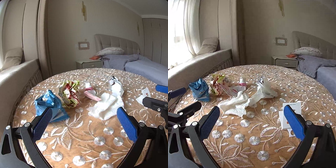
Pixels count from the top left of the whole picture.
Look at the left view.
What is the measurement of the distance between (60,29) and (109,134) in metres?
1.815

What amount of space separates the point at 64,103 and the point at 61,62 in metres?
1.560

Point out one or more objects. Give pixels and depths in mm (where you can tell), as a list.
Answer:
- bed (154, 67)
- blue wrapper (50, 104): 166 mm
- white cloth (104, 107): 205 mm

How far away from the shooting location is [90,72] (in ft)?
1.889

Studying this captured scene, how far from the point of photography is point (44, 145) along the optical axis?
4.85 inches

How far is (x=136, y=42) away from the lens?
2207 millimetres

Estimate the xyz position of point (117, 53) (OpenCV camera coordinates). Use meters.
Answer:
(0.715, -0.664, 1.507)

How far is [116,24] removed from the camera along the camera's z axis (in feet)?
5.558

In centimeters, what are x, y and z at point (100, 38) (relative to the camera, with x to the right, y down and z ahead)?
(40.3, -108.1, 165.2)

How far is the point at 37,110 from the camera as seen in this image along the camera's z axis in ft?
0.527

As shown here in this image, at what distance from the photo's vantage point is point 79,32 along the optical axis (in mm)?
1516

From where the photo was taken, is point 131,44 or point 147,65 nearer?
point 147,65

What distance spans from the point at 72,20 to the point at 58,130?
1.927m

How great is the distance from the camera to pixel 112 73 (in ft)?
1.747

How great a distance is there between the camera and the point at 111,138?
14.3 cm

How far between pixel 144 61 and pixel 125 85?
175.9cm

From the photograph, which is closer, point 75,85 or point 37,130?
point 37,130

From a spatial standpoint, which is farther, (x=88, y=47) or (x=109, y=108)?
(x=88, y=47)
